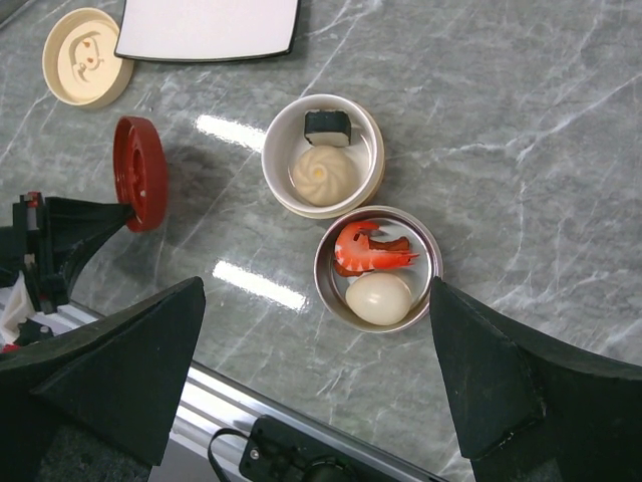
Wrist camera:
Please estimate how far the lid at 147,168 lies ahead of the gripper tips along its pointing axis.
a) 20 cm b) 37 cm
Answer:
a) 20 cm
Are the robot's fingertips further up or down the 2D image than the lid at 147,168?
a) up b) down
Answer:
b) down
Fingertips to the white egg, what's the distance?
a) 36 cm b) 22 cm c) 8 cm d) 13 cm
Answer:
b) 22 cm
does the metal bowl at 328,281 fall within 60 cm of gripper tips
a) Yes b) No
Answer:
a) Yes
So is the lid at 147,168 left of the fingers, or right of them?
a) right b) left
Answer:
b) left
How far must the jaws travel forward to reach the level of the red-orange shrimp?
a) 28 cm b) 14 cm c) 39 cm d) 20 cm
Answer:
b) 14 cm
